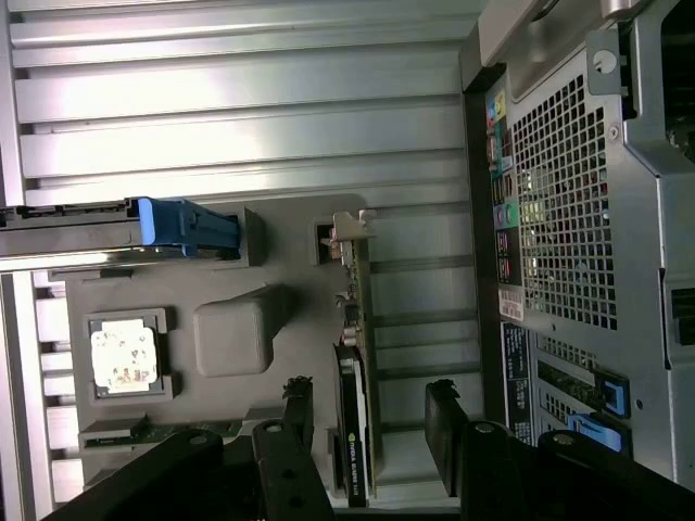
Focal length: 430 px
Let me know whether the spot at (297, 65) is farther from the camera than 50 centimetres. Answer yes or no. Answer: No.
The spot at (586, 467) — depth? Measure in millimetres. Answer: About 87 millimetres.
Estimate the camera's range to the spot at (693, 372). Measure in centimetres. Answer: About 14.7 centimetres.
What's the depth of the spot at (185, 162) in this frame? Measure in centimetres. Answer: About 31.0 centimetres.
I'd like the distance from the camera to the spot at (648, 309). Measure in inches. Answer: About 6.0 inches.
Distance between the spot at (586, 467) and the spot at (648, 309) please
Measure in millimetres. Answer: About 93 millimetres.
